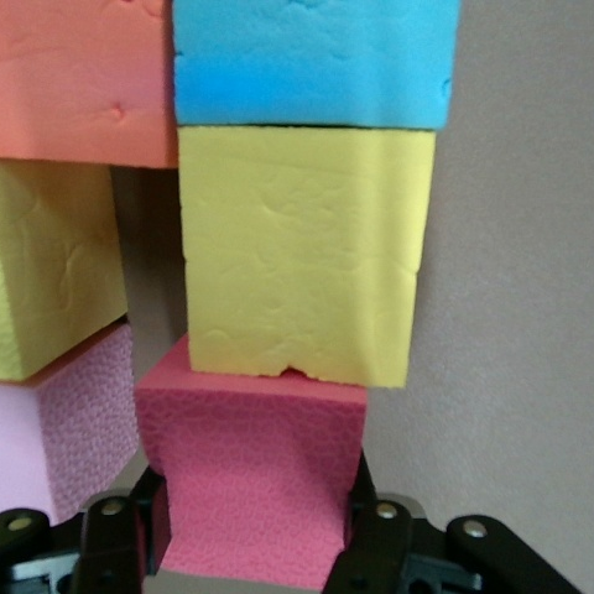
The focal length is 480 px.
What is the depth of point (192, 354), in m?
0.127
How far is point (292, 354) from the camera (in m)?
0.123
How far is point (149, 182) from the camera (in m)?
0.174
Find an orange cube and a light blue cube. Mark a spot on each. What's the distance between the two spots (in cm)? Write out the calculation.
Orange cube: at (55, 74), depth: about 11.0 cm
Light blue cube: at (313, 63), depth: about 10.1 cm
Offset across the image: about 6.0 cm
Depth offset = 11.0 - 10.1 = 0.9 cm
Straight-line distance = sqrt(offset across the image^2 + depth offset^2) = sqrt(6.0^2 + 0.9^2) = 6.1 cm
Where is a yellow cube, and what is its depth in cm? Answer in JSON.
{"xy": [301, 254], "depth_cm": 11.4}
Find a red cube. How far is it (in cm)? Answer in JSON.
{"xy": [253, 475], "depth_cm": 12.8}
